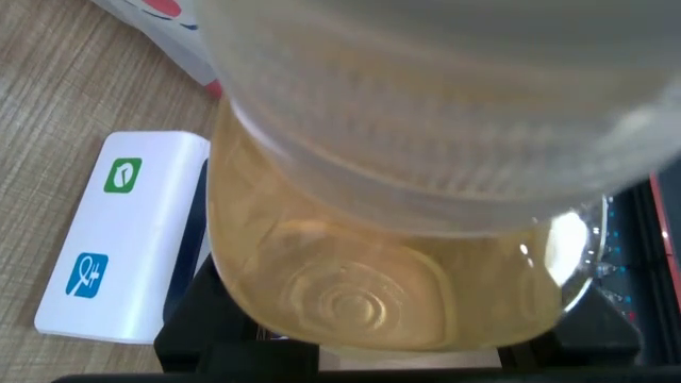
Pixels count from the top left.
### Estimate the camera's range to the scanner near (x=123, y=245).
about 14.3 centimeters

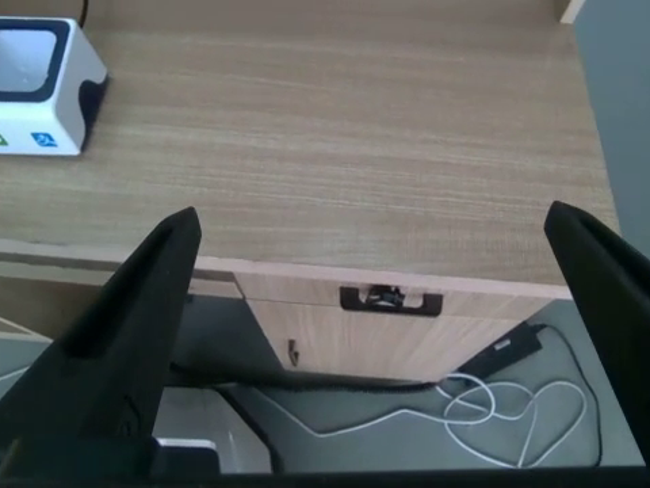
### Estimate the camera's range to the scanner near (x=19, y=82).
about 39.0 centimeters

